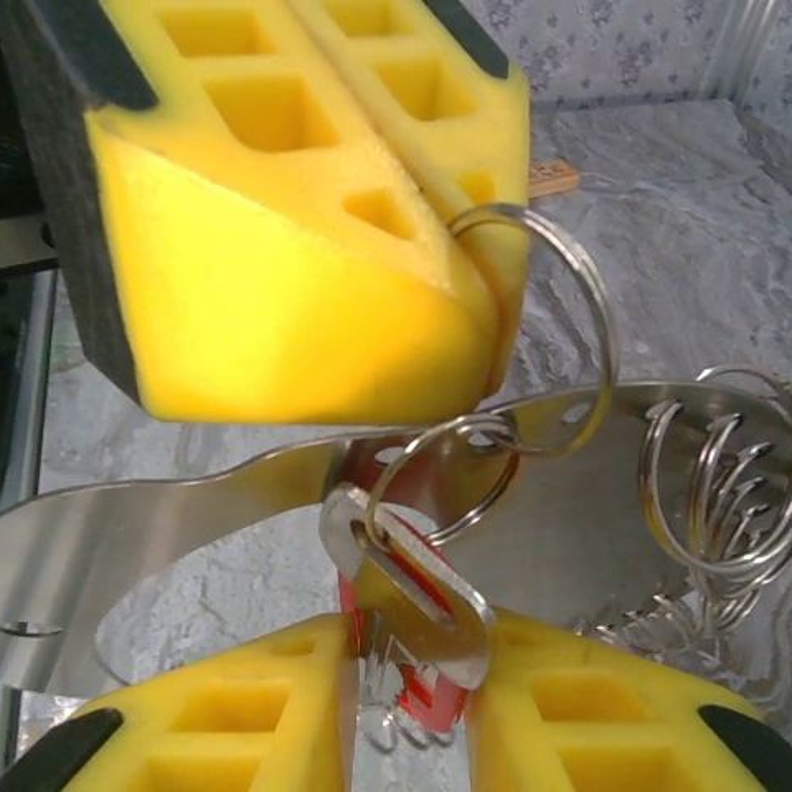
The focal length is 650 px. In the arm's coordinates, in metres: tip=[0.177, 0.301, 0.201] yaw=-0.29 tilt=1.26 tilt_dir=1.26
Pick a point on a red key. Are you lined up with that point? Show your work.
Red key: pixel (426, 660)
Where the gripper would land if lowered vertically: (410, 640)
Gap right in the picture ~ 0.002 m
Gap up in the picture ~ -0.006 m
Picture right, in the arm's axes = (cos(yaw), sin(yaw)) = (cos(-0.29), sin(-0.29)) = (0.958, -0.286)
Picture up, in the arm's axes = (-sin(yaw), cos(yaw)) = (0.286, 0.958)
Move = gap right * picture right + gap up * picture up = 0.002 * (0.958, -0.286) + (-0.006) * (0.286, 0.958) = (0.000, -0.006) m
Goal = tip + move = (0.177, 0.301) + (0.000, -0.006) = (0.177, 0.295) m
Distance to move = sqrt(0.000**2 + (-0.006)**2) = 0.006 m
Lined up (within 0.02 m)? 0.006 < 0.02, so yes
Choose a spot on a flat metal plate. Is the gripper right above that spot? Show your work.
Flat metal plate: pixel (203, 528)
Where the gripper would land if lowered vertically: (410, 640)
Gap right in the picture ~ -0.034 m
Gap up in the picture ~ 0.020 m
Picture right, in the arm's axes = (cos(yaw), sin(yaw)) = (cos(-0.29), sin(-0.29)) = (0.958, -0.286)
Picture up, in the arm's axes = (-sin(yaw), cos(yaw)) = (0.286, 0.958)
Move = gap right * picture right + gap up * picture up = -0.034 * (0.958, -0.286) + 0.020 * (0.286, 0.958) = (-0.027, 0.029) m
Goal = tip + move = (0.177, 0.301) + (-0.027, 0.029) = (0.150, 0.330) m
Distance to move = sqrt((-0.027)**2 + 0.029**2) = 0.040 m
Lined up (within 0.02 m)? 0.040 >= 0.02, so no
